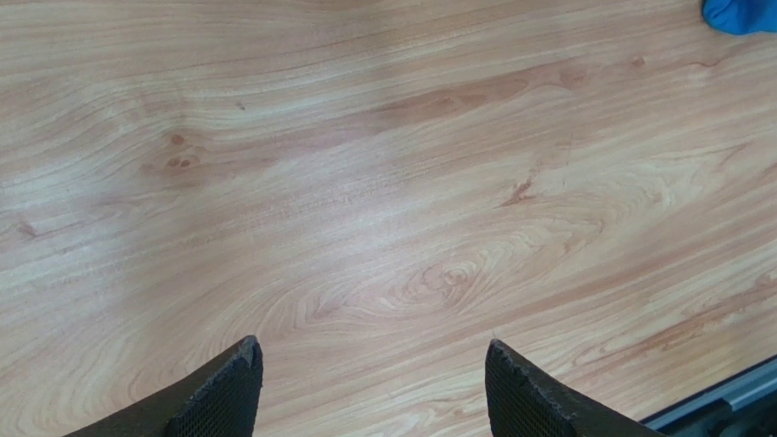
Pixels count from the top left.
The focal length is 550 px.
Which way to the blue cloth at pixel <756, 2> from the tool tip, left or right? My answer: right.
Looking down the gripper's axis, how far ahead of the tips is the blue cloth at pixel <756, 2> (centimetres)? Estimated 26.2 centimetres.
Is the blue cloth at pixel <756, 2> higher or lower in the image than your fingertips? In the image, the blue cloth at pixel <756, 2> appears higher than the fingertips.
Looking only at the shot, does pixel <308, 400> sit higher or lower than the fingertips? In the shot, pixel <308, 400> appears lower than the fingertips.
